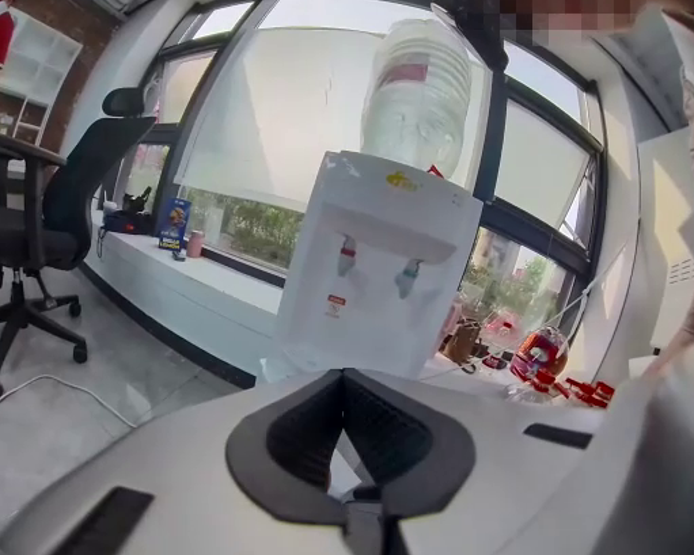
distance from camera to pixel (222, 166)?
0.979 metres.

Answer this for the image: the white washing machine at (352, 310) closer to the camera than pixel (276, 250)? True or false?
No white washing machine in view, so I can't say.

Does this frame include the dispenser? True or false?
true

